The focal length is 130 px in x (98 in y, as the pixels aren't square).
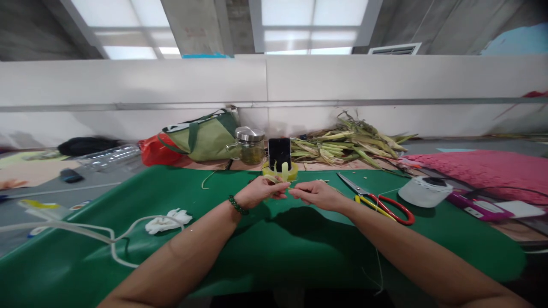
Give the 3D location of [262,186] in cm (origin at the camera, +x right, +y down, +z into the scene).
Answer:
(-1.9, 8.6, 27.9)

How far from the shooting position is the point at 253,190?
266mm

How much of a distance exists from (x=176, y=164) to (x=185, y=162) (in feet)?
0.119

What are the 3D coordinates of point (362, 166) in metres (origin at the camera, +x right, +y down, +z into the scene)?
(0.368, 0.056, 0.542)

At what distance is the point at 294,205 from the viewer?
1.141ft

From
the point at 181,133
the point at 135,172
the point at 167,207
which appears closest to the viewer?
the point at 167,207

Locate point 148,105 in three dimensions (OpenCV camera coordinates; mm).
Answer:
(-556, -299, 600)

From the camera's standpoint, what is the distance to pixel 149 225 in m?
0.289

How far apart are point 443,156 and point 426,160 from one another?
0.060m

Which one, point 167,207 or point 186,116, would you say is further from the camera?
point 186,116

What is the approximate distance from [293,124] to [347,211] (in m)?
0.609

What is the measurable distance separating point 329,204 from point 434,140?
3.654ft

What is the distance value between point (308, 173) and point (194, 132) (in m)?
0.430

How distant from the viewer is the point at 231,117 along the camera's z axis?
57.3 cm

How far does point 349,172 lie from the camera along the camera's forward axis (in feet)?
1.602

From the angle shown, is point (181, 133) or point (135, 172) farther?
point (135, 172)

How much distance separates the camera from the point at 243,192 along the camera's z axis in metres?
0.261

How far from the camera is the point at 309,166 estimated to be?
53.3 cm

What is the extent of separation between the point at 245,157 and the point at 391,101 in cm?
75.8

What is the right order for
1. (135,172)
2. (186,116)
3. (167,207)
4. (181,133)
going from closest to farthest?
(167,207), (181,133), (135,172), (186,116)

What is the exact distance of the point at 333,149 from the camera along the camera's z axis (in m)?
0.586

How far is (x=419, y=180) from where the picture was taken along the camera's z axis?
33.8cm
